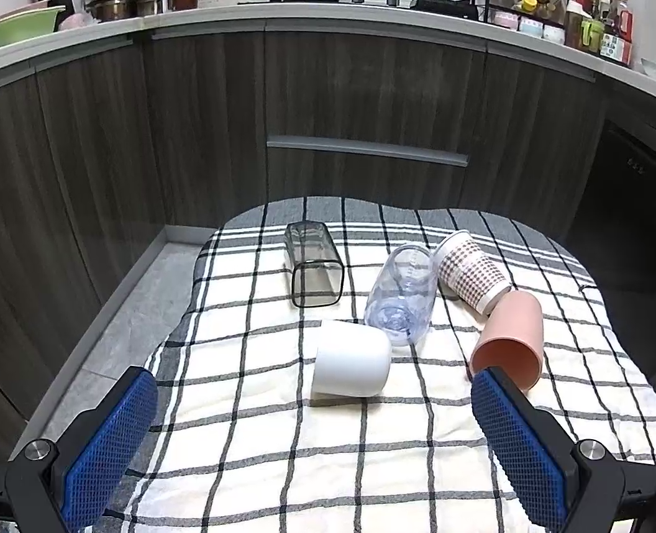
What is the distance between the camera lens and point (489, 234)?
1.938ft

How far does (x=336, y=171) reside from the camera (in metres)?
1.106

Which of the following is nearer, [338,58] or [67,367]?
[67,367]

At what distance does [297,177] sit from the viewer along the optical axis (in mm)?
1129

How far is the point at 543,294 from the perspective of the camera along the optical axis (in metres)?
0.477

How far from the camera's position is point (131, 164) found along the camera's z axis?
100.1cm

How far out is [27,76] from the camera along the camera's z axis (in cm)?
51.1

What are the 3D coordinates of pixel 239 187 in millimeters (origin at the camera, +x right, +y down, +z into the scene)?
(-279, -251, 1170)

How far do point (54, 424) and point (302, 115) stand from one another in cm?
106.9

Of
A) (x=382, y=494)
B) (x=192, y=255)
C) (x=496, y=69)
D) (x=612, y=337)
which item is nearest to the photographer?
(x=382, y=494)

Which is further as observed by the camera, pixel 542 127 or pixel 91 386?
pixel 542 127

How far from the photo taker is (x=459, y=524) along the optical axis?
0.241m

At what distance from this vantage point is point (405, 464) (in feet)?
0.946

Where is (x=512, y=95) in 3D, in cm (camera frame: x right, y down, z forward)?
(51.5, -47.1, 89.5)

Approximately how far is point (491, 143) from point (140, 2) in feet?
4.606

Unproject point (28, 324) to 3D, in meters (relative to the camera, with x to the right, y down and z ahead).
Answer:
(-0.649, 0.130, 0.638)

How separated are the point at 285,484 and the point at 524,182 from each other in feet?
3.574

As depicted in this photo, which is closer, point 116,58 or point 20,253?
point 20,253

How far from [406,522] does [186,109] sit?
1137 millimetres

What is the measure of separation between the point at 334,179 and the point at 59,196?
2.497 feet

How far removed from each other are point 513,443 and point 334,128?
1.043m

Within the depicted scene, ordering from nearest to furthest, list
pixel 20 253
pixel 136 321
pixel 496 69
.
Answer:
pixel 20 253 → pixel 496 69 → pixel 136 321

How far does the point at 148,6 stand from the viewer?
3.713 ft
